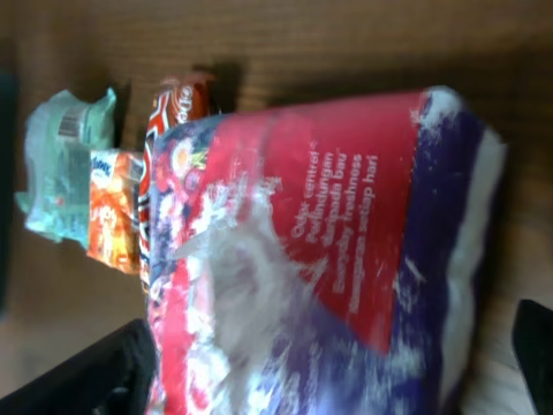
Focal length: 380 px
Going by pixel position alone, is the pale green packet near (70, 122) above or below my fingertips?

above

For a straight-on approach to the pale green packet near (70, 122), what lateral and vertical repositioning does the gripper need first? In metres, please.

left: 0.175 meters, up: 0.017 meters

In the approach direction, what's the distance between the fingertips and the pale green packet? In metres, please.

0.183 meters

